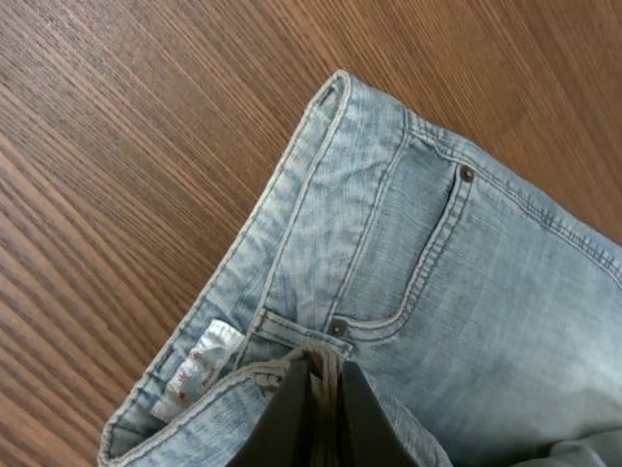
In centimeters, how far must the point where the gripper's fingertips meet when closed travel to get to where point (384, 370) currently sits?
15.4

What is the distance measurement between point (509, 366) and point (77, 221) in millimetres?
267

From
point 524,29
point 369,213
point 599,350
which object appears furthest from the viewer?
point 599,350

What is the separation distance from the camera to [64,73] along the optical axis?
0.552 feet

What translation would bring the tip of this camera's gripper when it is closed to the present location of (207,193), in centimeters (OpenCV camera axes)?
(-5.0, -5.2, 9.8)

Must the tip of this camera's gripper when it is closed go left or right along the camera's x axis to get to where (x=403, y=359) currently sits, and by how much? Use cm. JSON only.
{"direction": "right", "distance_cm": 5.1}

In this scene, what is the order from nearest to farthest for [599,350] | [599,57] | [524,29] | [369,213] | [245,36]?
1. [245,36]
2. [369,213]
3. [524,29]
4. [599,57]
5. [599,350]

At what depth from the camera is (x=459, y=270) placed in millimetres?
251

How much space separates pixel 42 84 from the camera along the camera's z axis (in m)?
0.166

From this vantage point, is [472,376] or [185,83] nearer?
[185,83]

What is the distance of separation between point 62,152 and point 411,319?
0.191m

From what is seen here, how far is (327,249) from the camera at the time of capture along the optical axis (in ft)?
0.720

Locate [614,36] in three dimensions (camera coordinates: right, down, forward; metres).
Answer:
(0.207, -0.134, 0.275)

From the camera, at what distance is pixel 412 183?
23.3cm

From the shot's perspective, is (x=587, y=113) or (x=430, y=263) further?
(x=587, y=113)

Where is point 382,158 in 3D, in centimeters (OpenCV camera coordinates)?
(3.8, -4.0, 22.2)

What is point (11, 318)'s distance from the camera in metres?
0.172

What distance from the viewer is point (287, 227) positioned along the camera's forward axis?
211 mm

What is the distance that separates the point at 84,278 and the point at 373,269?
0.139 m

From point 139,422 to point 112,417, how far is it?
1.2cm

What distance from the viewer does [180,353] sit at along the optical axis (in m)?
0.198

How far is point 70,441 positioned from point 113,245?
0.288ft

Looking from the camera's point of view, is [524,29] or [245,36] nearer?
[245,36]

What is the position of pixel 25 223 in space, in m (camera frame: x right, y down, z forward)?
(-0.113, -0.004, 0.170)

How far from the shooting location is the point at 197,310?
0.650ft

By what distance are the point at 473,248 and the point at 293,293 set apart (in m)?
0.117

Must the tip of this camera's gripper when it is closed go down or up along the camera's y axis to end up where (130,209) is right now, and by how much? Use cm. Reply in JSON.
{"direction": "up", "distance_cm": 4.4}
